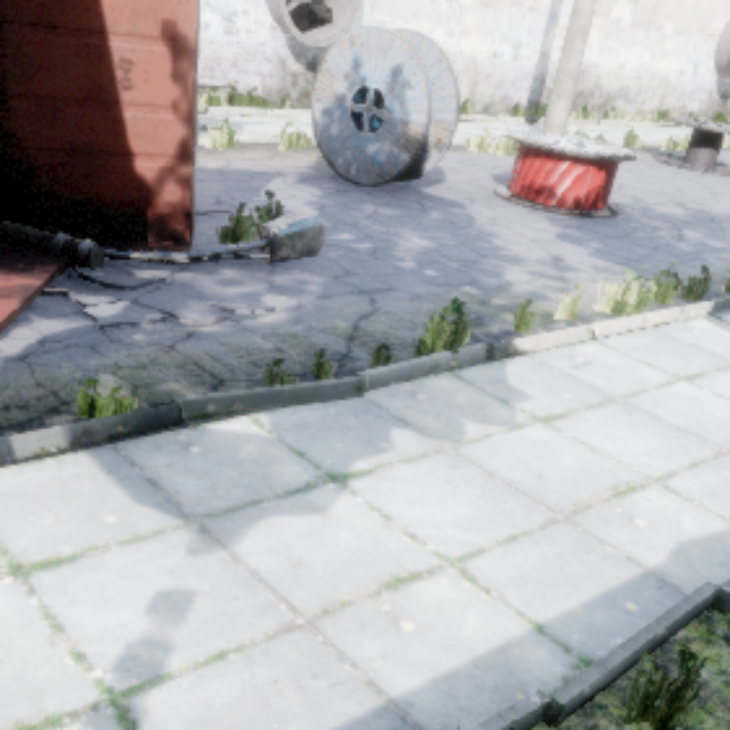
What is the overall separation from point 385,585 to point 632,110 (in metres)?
27.7

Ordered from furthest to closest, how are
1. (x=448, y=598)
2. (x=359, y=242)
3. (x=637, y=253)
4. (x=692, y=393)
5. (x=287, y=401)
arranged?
(x=637, y=253) > (x=359, y=242) > (x=692, y=393) > (x=287, y=401) > (x=448, y=598)

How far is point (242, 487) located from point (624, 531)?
234 cm

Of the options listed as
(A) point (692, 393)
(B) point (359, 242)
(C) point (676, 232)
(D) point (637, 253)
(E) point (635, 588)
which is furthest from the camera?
(C) point (676, 232)

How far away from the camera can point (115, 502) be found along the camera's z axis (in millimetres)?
4538

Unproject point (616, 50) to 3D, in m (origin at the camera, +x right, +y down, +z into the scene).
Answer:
(7.31, -8.78, 27.50)

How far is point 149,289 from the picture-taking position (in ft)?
26.1

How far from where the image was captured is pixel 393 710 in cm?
334

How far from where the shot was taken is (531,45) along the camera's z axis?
82.1ft

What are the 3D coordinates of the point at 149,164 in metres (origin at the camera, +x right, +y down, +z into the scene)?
(-2.13, -1.85, 8.68)

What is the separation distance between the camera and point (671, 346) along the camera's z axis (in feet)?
28.0

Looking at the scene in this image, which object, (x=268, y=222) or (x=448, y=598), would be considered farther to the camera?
(x=268, y=222)

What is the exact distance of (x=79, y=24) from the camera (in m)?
8.01

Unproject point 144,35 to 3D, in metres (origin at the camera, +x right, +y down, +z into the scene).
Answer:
(-2.02, -2.85, 8.27)

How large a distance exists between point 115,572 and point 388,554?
1.45m

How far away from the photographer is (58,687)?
3.18m

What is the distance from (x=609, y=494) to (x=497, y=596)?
1.55 meters

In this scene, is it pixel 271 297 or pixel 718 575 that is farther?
pixel 271 297

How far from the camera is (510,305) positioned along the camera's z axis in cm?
908

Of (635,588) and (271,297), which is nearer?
(635,588)

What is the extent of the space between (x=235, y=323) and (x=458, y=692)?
459 centimetres

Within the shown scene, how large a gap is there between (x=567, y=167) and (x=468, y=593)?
424 inches

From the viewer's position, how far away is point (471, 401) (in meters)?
6.58
